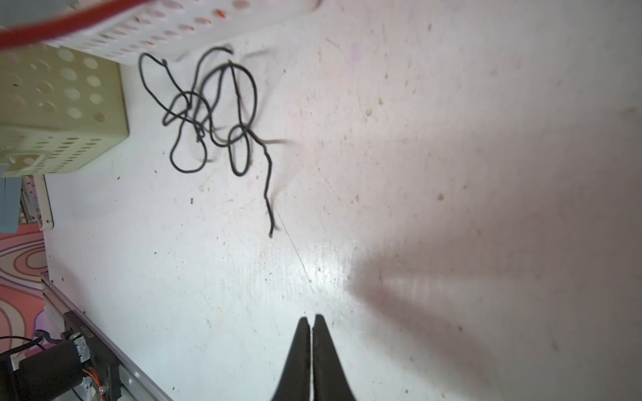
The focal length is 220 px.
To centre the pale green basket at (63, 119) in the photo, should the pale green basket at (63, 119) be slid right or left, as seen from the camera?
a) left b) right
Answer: b
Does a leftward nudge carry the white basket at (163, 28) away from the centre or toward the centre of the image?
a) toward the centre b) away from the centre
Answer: b
